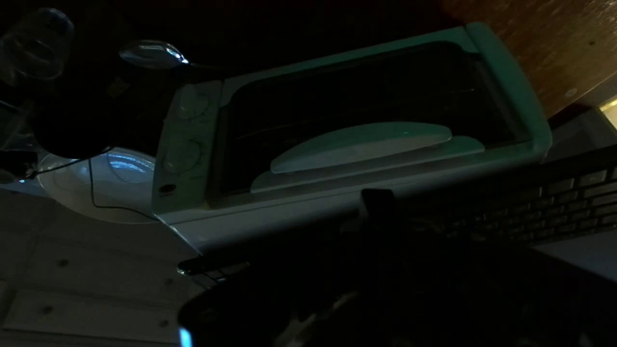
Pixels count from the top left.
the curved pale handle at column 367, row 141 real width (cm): 2.7
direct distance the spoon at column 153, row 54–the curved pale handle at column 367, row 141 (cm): 27.8
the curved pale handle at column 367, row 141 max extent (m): 0.140
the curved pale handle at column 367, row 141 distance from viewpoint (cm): 26.8
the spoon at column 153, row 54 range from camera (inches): 15.7
